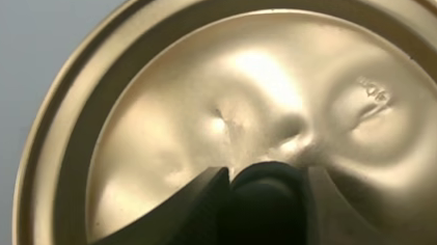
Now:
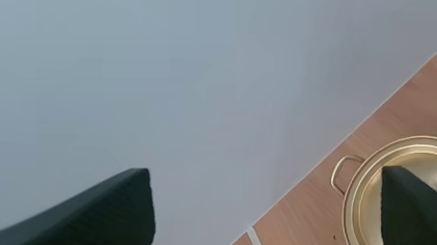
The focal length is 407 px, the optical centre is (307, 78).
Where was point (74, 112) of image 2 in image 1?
out of view
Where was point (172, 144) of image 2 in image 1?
out of view
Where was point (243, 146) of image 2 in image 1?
out of view
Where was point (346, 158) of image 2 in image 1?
out of view
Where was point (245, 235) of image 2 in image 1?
out of view
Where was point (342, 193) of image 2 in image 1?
out of view
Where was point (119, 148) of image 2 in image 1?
out of view
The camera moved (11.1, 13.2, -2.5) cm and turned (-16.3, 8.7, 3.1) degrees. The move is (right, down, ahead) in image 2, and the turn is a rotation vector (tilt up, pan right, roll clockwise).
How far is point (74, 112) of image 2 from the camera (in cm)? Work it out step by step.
In image 1: out of view, so can't triangulate
Depth by eye ≈ 42.8 cm
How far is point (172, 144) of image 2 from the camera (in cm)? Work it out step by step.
In image 1: out of view, so can't triangulate
Depth by eye ≈ 50.5 cm
